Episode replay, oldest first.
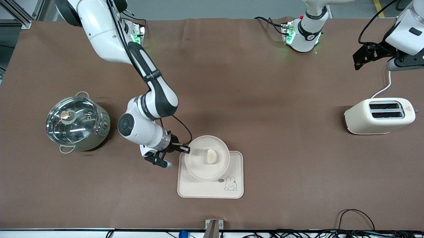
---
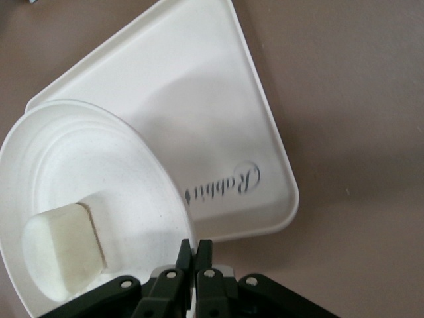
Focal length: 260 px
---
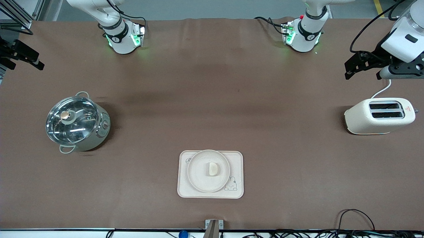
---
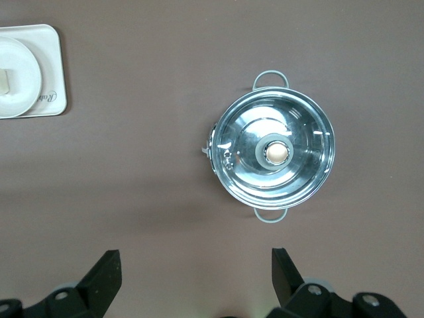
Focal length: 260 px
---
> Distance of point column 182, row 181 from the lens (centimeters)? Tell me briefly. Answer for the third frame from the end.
Close to 25.6 cm.
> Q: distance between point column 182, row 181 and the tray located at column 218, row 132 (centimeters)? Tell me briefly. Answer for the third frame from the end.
About 6.3 cm, straight-line.
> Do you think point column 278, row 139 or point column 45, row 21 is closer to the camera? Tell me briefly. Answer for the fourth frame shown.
Point column 278, row 139, it seems.
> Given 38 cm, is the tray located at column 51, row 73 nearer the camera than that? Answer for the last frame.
no
